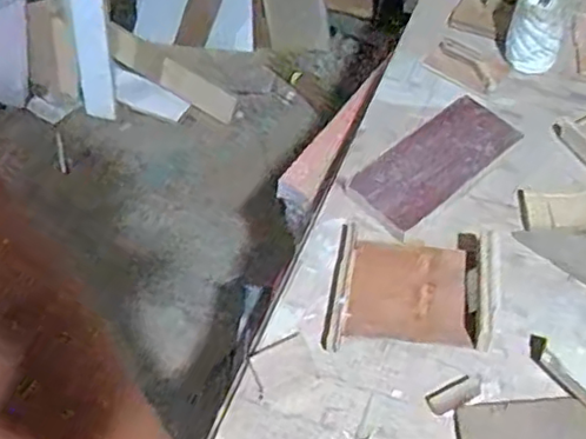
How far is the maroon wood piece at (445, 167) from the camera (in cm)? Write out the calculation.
Edge pixels: (371, 213), (495, 115)
True size ≈ 17.6 cm
Apparent size = √((495 - 371)² + (213 - 115)²) = 158 px
Focal length ≈ 680 px
Distance from the camera = focal length × true size / apparent size = 680 × 17.6 / 158 = 75.7 cm
